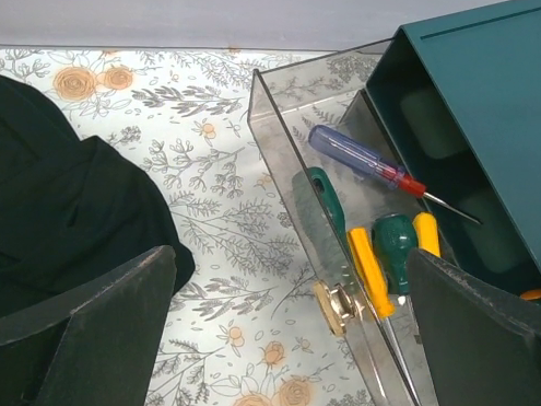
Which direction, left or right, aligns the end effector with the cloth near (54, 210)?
left

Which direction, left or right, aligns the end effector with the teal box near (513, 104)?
right

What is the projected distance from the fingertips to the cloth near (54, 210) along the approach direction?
0.134 metres

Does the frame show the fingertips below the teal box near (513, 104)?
yes

